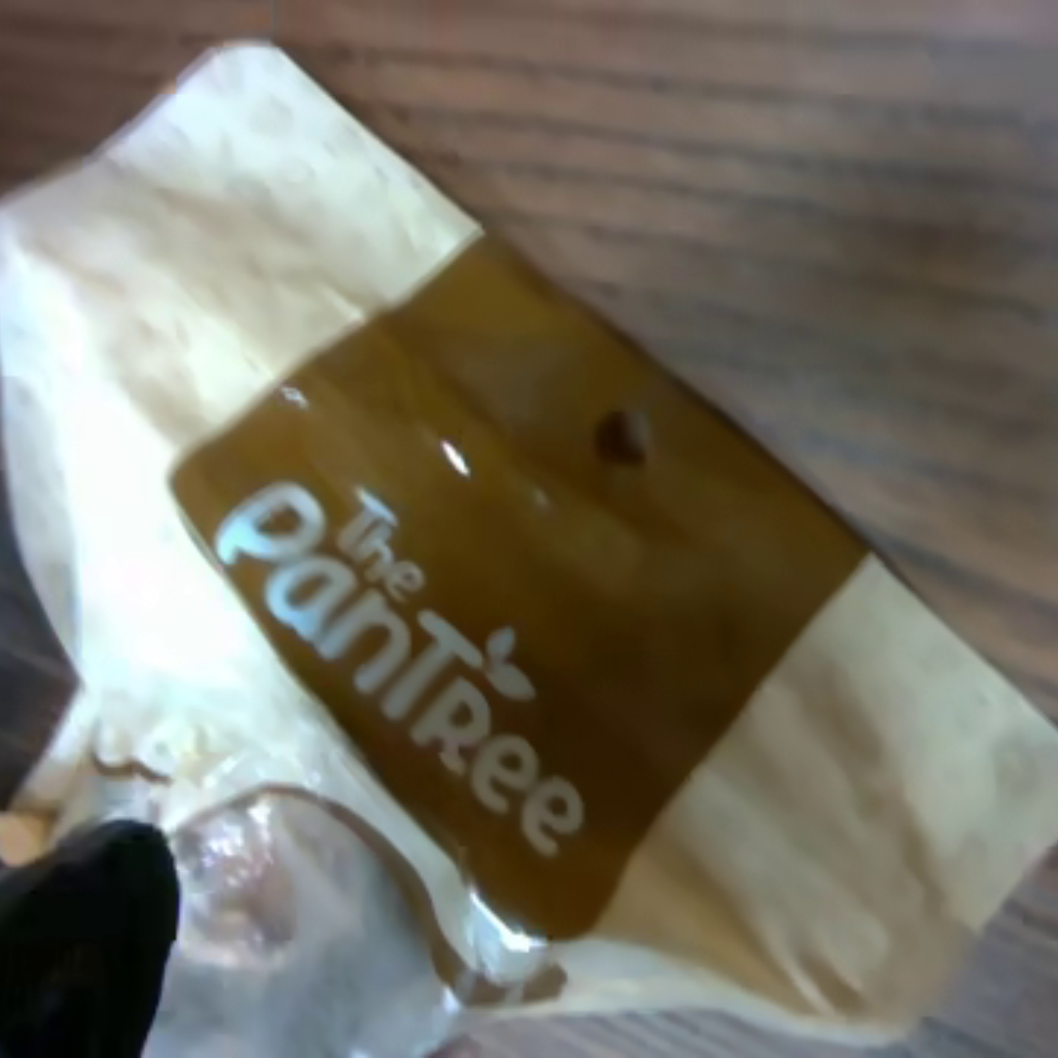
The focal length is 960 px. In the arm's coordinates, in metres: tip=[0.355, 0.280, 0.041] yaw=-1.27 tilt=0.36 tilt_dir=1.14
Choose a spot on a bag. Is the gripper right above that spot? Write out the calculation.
Bag: at (530, 648)
Spot straight below the gripper: (707, 742)
Error right in the image ≈ -0.022 m
Error up in the image ≈ 0.014 m
Image right, in the arm's axes = (cos(yaw), sin(yaw)) = (cos(-1.27), sin(-1.27)) = (0.296, -0.955)
Image up, in the arm's axes = (-sin(yaw), cos(yaw)) = (0.955, 0.296)
Move = error right × image right + error up × image up = -0.022 × (0.296, -0.955) + 0.014 × (0.955, 0.296) = (0.007, 0.025) m
New position = tip + move = (0.355, 0.280) + (0.007, 0.025) = (0.362, 0.305) m
Length of the move = √(0.007² + 0.025²) = 0.026 m
Lined up (within 0.02 m)? 0.026 ≥ 0.02, so no
